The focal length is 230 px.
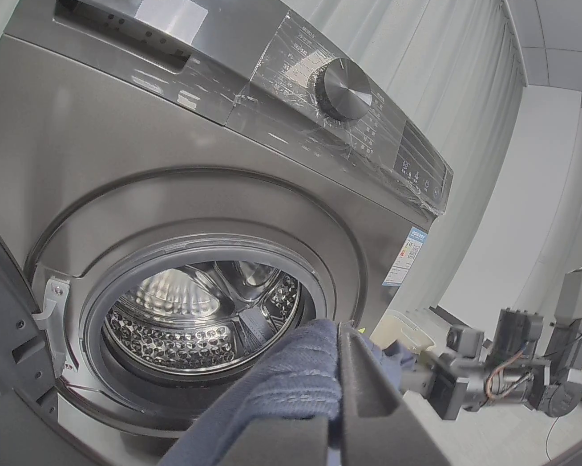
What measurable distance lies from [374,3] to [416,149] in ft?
2.85

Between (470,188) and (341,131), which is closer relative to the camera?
(341,131)

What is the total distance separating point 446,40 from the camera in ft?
2.67

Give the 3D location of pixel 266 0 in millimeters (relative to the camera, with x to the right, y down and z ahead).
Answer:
(-28, -187, 135)

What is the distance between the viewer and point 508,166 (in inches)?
65.09

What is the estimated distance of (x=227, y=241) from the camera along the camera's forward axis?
21.9cm

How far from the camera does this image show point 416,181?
287 millimetres

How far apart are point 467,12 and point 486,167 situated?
128.5 cm

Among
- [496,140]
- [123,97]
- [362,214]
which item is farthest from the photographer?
[496,140]

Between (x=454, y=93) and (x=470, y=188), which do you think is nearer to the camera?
(x=454, y=93)

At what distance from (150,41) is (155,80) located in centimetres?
3.0

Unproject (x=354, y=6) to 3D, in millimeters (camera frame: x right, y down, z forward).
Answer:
(207, -834, 592)

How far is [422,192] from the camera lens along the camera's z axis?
0.988 feet

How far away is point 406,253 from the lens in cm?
36.2

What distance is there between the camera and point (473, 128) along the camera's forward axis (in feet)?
4.01

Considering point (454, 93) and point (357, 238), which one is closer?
point (357, 238)

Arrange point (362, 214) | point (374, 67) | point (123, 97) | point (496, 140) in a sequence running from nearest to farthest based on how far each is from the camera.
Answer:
point (123, 97)
point (362, 214)
point (374, 67)
point (496, 140)

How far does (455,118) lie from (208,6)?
1527 mm

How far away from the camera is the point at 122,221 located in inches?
6.90

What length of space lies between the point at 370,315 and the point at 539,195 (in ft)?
8.02

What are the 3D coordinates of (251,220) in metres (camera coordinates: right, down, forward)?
(-0.039, -0.012, 0.227)

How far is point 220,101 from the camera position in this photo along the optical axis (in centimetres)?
15.7

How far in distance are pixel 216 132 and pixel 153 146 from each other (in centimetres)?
4.9
